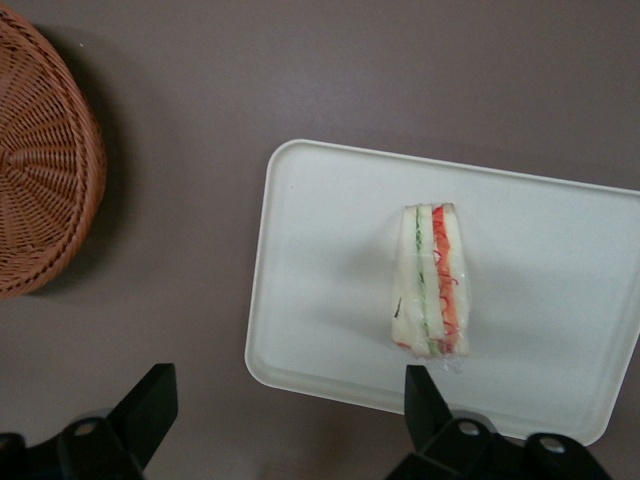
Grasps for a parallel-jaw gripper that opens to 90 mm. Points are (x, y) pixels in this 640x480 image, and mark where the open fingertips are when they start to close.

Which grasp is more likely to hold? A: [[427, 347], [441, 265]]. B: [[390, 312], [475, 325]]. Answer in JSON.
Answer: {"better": "B", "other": "slips"}

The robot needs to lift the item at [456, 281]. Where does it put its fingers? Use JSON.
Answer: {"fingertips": [[383, 310], [486, 297]]}

